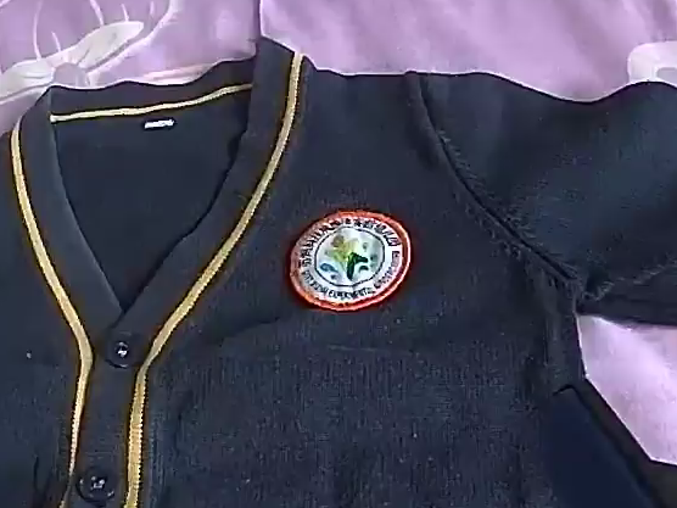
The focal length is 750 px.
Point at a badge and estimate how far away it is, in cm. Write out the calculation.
Pixel: (350, 266)
Edge pixels: (289, 261), (412, 261)
Span in pixels = 412 - 289 = 123 px
Real span ≈ 5.1 cm
Distance = focal length · real span / span in pixels = 750 · 5.1 / 123 = 31.1 cm
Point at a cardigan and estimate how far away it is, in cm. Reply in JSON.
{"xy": [398, 507], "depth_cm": 22.8}
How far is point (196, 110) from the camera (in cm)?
39.5
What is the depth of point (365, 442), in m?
0.248
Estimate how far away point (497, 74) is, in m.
0.359
